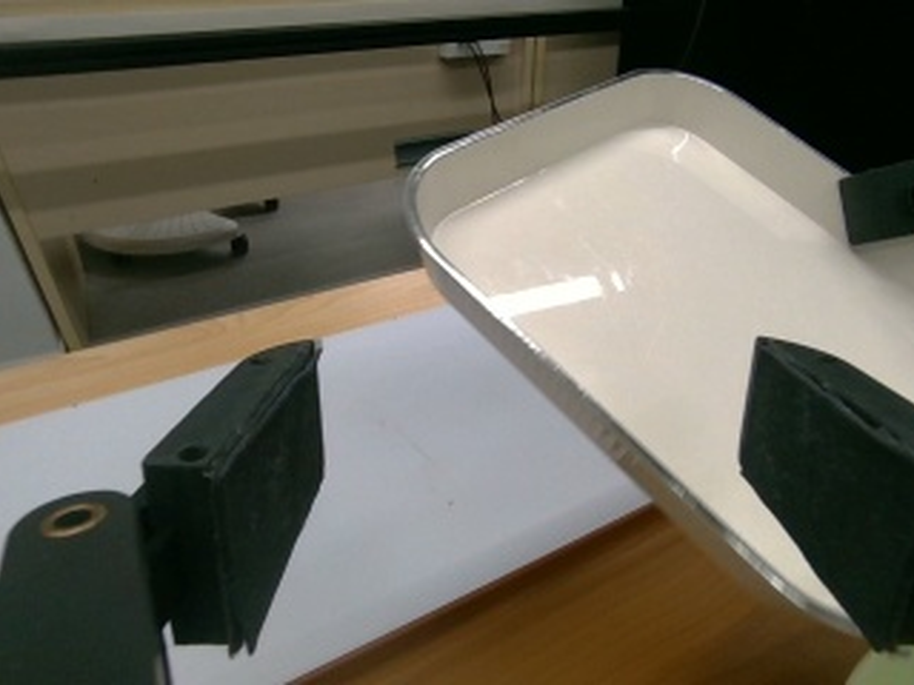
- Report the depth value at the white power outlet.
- The depth is 140.1 cm.
